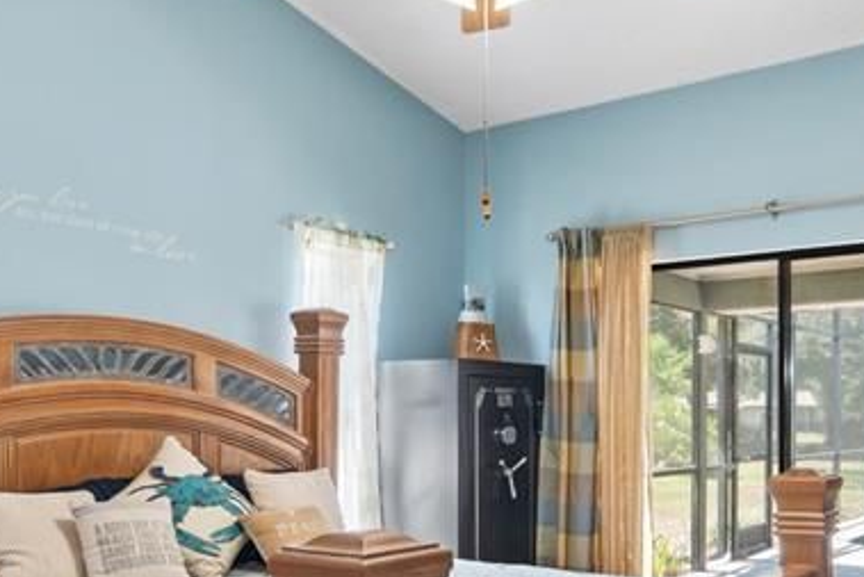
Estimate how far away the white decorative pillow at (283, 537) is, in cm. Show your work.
Endpoints: (250, 542), (318, 512)
Real size ≈ 26.6 cm
Size in the image = √((318 - 250)² + (542 - 512)²) = 74 px
Focal length ≈ 990 px
Depth = focal length · real size / size in the image = 990 · 26.6 / 74 = 355.9 cm
